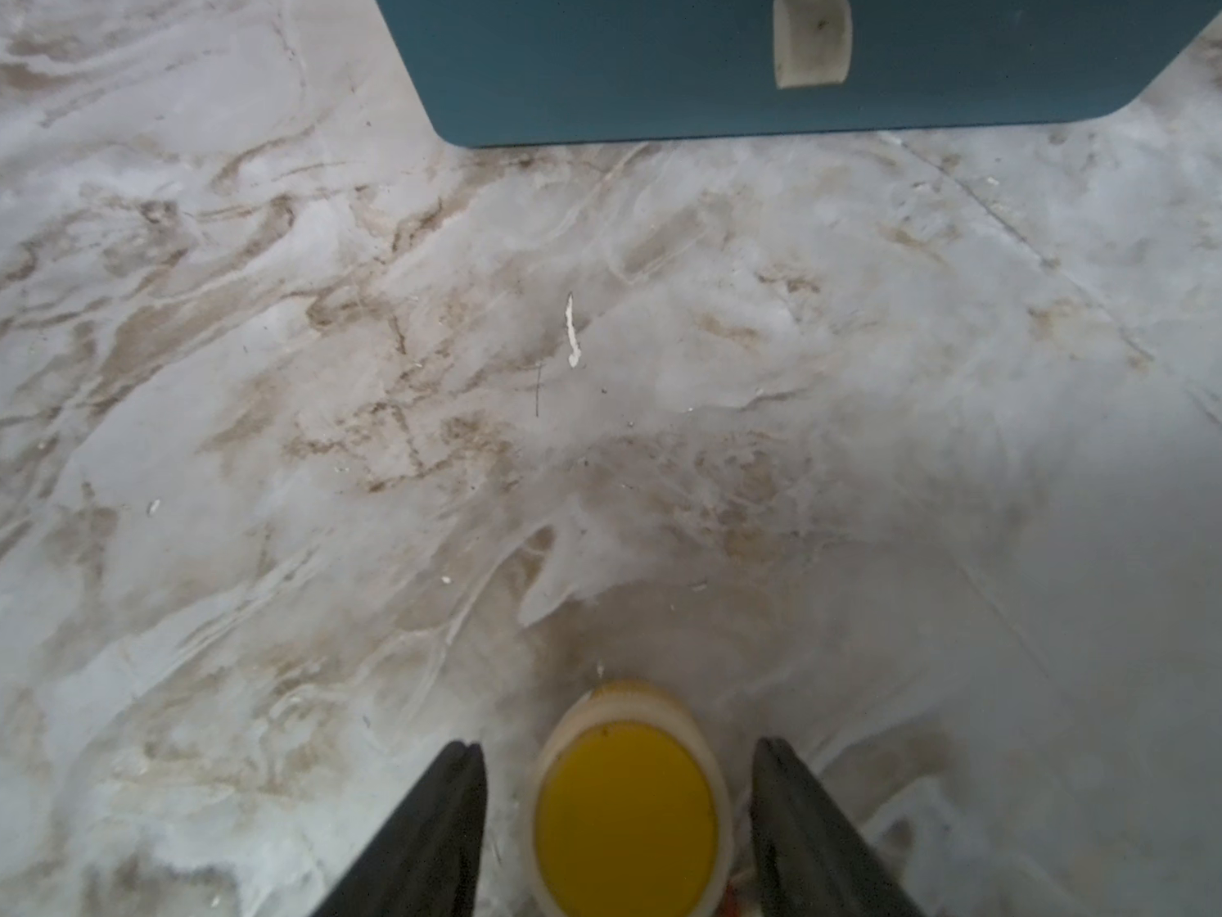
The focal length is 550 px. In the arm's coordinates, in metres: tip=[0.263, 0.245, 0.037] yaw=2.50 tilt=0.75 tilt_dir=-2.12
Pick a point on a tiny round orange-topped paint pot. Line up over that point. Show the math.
Tiny round orange-topped paint pot: at (627, 825)
Where the gripper would land: (621, 768)
Gap right in the image ≈ 0.001 m
Gap up in the image ≈ -0.008 m
Image right, in the arm's axes = (cos(yaw), sin(yaw)) = (cos(2.50), sin(2.50)) = (-0.801, 0.598)
Image up, in the arm's axes = (-sin(yaw), cos(yaw)) = (-0.598, -0.801)
Move = gap right · image right + gap up · image up = 0.001 · (-0.801, 0.598) + (-0.008) · (-0.598, -0.801) = (0.004, 0.007) m
New position = tip + move = (0.263, 0.245) + (0.004, 0.007) = (0.267, 0.252) m
Length of the move = √(0.004² + 0.007²) = 0.008 m
Already lined up (within 0.02 m)? 0.008 < 0.02, so yes
